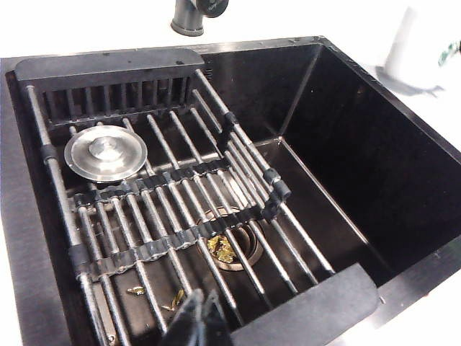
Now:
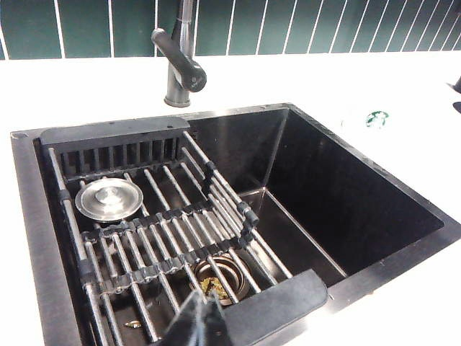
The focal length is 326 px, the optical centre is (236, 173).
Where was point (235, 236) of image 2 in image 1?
[256, 204]
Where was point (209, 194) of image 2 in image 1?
[227, 151]
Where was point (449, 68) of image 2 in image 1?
out of view
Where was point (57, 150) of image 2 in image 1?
[39, 88]
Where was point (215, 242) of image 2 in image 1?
[233, 212]
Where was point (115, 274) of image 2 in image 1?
[116, 250]
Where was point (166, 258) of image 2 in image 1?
[176, 230]
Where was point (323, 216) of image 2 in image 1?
[349, 176]
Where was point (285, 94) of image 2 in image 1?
[317, 24]
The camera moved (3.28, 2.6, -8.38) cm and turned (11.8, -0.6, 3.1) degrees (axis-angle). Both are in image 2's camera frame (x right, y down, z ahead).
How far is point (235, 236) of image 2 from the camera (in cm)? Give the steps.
Same point in image 1: (256, 204)
Lens distortion: small
With the camera's turn undone = (256, 204) rotated by (-11.8, 0.6, -3.1) degrees = (264, 273)
Disparity in y = 273 − 236 = 37 px
Pixels from centre = 273 − 173 = 100 px
Depth = (focal length × move down − pixels from centre × move ahead) ÷ disparity = (326 × 2.6 − 100 × (-8.38)) ÷ 37 = (847.6 − (-838)) ÷ 37 = 1685.6 ÷ 37 = 45.6 cm
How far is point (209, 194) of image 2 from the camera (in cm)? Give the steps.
Same point in image 1: (227, 151)
Lens distortion: small
With the camera's turn undone = (227, 151) rotated by (-11.8, 0.6, -3.1) degrees = (231, 219)
Disparity in y = 219 − 194 = 25 px
Pixels from centre = 219 − 173 = 46 px
Depth = (focal length × move down − pixels from centre × move ahead) ÷ disparity = (326 × 2.6 − 46 × (-8.38)) ÷ 25 = (847.6 − (-385.48)) ÷ 25 = 1233.08 ÷ 25 = 49.3 cm
